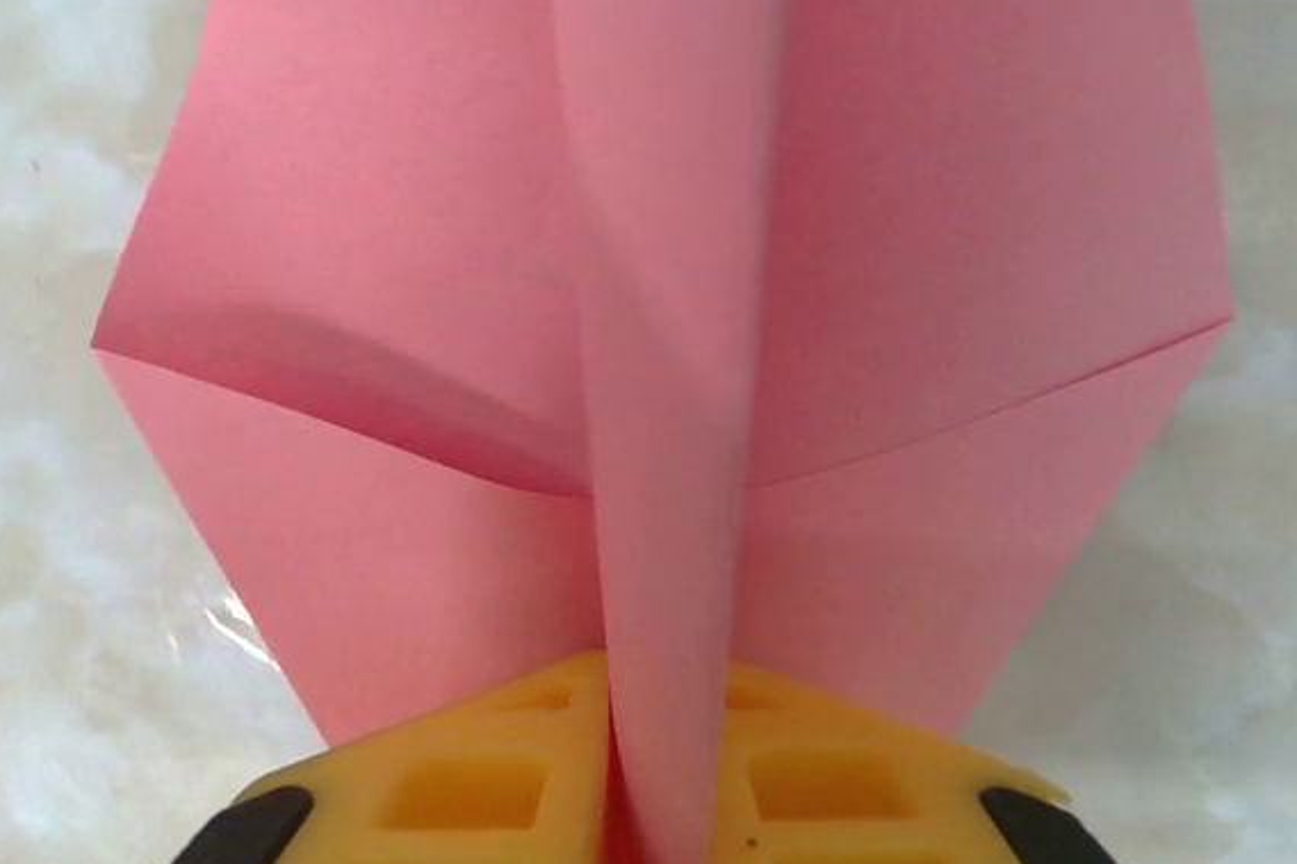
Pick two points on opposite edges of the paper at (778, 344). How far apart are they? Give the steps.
True size ≈ 10.6 cm
Opposite edges: (96, 344), (1209, 344)
Size in the image = 1209 − 96 = 1113 px
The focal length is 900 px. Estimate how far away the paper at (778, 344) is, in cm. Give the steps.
Distance = focal length × true size ÷ size in the image = 900 × 10.6 ÷ 1113 = 8.6 cm
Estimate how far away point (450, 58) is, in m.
0.080
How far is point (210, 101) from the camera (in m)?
0.083
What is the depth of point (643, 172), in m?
0.081
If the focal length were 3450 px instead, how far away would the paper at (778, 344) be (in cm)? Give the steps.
Distance = focal length × true size ÷ size in the image = 3450 × 10.6 ÷ 1113 = 32.9 cm
